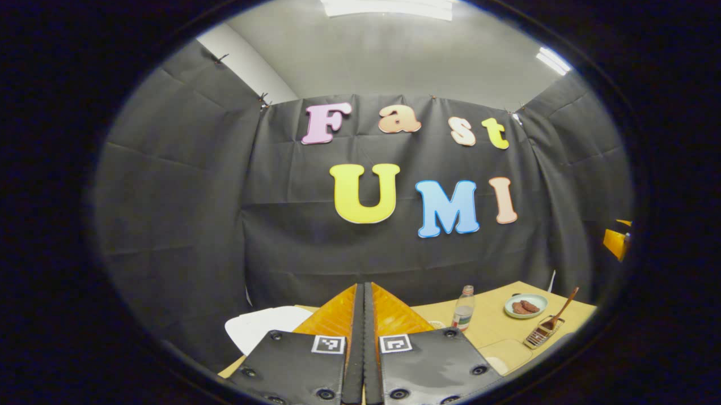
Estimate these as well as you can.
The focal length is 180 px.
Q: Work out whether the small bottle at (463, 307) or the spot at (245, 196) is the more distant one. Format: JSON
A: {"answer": "spot at (245, 196)"}
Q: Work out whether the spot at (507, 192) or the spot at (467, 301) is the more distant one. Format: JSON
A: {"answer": "spot at (507, 192)"}
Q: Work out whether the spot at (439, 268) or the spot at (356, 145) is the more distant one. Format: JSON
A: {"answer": "spot at (356, 145)"}
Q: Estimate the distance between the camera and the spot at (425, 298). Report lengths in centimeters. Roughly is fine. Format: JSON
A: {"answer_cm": 76}
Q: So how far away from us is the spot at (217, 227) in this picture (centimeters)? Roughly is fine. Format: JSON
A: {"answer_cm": 70}
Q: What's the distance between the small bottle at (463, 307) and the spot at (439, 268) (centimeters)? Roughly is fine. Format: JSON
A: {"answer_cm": 48}
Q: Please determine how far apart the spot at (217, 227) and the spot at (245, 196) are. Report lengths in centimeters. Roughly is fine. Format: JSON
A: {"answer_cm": 27}
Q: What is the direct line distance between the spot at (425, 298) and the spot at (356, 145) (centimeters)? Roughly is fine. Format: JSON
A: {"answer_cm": 100}
